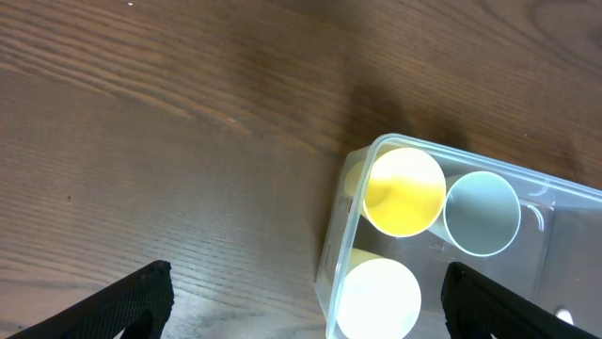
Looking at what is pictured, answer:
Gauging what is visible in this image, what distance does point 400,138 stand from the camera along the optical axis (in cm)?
25.7

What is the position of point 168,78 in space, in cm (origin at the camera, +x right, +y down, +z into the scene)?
(-13.7, -9.2, 30.7)

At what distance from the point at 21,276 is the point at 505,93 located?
56.3 centimetres

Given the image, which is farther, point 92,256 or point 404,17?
point 404,17

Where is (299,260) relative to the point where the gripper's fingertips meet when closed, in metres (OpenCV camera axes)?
(-0.004, 0.065, 0.239)

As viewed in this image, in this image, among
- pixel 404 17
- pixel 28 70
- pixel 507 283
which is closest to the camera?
pixel 28 70

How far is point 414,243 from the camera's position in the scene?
0.359 metres

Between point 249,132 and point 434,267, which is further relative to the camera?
point 434,267

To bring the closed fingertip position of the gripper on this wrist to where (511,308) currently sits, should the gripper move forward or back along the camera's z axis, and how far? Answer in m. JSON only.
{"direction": "back", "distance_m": 0.031}

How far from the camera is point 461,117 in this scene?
1.209 feet

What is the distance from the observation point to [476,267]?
1.228 feet

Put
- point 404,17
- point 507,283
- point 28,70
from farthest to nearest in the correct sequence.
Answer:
point 507,283 → point 404,17 → point 28,70

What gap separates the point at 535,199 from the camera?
377 millimetres

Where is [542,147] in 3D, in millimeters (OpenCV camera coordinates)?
(308, -29, 391)

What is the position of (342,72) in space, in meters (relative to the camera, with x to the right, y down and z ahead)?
(0.043, -0.109, 0.341)

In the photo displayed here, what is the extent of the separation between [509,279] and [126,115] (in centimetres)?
48.4

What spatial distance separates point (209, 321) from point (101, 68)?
10.92 inches

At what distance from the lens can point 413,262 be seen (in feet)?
1.177

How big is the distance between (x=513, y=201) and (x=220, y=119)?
29.5 centimetres

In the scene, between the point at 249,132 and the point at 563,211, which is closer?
the point at 249,132

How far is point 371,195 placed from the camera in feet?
1.125

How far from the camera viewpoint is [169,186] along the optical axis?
30.9 cm

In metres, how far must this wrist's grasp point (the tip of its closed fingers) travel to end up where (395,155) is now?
0.192

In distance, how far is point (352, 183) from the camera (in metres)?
0.302

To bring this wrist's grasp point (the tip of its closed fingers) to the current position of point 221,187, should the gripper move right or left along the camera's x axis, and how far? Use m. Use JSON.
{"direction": "left", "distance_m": 0.085}

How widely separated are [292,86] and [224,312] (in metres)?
0.251

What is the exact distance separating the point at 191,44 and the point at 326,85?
0.147m
